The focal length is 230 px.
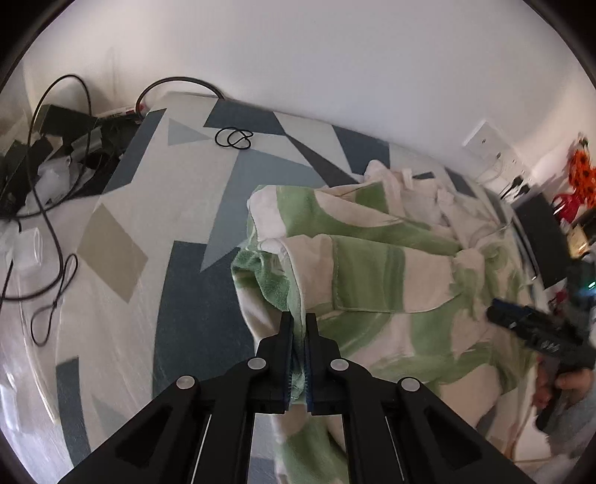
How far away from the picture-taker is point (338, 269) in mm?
146

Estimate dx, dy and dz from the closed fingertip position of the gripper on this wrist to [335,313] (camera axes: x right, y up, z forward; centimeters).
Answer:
(2.4, 0.1, 0.7)

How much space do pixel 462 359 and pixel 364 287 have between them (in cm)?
13.7

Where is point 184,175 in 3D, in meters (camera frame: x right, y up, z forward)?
(-0.110, 0.081, 0.194)

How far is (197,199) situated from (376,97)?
1.014 feet

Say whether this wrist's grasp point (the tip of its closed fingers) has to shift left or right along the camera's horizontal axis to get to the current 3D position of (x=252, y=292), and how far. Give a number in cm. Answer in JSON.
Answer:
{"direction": "left", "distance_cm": 2.8}

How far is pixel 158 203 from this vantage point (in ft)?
0.564

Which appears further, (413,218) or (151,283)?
(413,218)

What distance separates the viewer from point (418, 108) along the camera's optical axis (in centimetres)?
28.8

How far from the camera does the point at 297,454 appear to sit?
0.336 feet

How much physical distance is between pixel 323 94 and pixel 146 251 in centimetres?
31.6

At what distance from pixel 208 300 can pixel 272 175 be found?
14.4 centimetres

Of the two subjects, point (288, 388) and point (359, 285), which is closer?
point (288, 388)

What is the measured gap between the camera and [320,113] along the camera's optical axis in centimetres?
31.0

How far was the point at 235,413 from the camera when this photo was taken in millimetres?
53

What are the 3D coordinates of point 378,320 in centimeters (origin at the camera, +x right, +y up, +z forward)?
(5.7, -4.3, 15.0)

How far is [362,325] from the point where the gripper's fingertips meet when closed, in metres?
0.047

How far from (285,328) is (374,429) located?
0.212ft

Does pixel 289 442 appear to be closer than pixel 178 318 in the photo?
Yes

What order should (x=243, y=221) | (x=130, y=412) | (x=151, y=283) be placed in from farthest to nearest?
(x=243, y=221), (x=151, y=283), (x=130, y=412)

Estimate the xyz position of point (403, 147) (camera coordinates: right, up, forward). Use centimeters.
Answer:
(19.7, 20.8, 35.8)

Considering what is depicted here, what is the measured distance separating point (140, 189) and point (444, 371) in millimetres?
320

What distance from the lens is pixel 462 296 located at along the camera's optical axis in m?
0.180

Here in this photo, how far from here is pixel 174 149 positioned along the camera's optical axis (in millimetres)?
203

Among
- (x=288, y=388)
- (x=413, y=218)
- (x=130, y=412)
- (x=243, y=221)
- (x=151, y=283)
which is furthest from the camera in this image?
(x=413, y=218)

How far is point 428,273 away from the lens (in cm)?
18.0

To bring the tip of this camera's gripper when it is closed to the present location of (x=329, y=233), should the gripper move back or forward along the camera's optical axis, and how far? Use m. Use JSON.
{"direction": "forward", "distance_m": 0.036}
